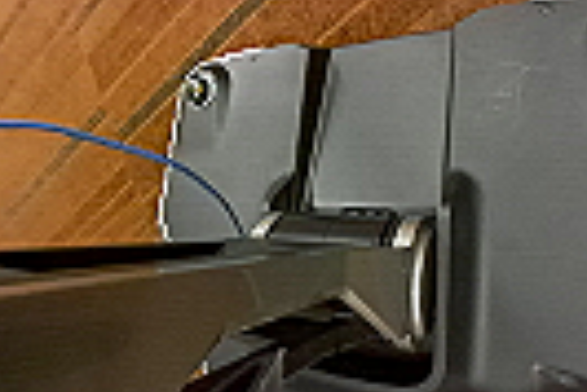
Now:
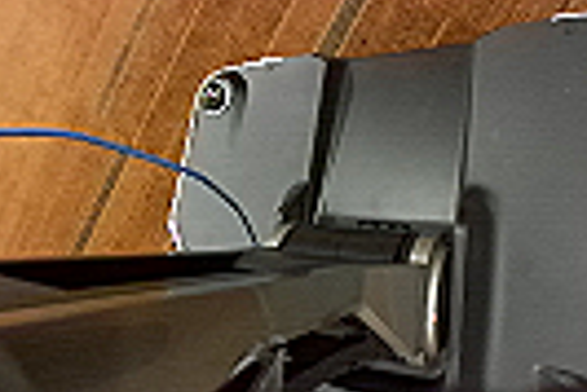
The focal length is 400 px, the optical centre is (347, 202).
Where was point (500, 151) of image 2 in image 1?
[482, 134]
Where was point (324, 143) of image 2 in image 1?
[310, 132]
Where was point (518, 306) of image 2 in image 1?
[503, 286]
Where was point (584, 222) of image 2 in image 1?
[566, 201]
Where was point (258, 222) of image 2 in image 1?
[244, 214]
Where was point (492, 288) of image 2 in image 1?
[477, 269]
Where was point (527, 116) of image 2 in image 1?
[508, 98]
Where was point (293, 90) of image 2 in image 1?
[276, 80]
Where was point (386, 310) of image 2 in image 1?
[369, 291]
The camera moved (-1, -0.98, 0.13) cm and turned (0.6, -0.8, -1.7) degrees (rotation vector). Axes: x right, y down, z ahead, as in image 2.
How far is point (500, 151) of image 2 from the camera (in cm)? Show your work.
In image 1: (482, 134)
Lens distortion: small
Corrected for the turn = (482, 134) rotated by (-0.6, 0.8, 1.7) degrees = (490, 142)
Shift in x = 490 - 500 = -10 px
Pixels from centre = 490 - 347 = 143 px
Depth = (focal length * move right - pixels from centre * move ahead) / shift = (400 * (-1) - 143 * 0.13) / (-10) = (-400 - 18.59) / (-10) = -418.59 / (-10) = 41.9 cm
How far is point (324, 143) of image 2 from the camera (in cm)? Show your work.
In image 1: (310, 132)
Lens distortion: small
Corrected for the turn = (310, 132) rotated by (-0.6, 0.8, 1.7) degrees = (318, 135)
Shift in y = 135 - 143 = -8 px, too small to triangulate
Depth by eye ≈ 52.0 cm
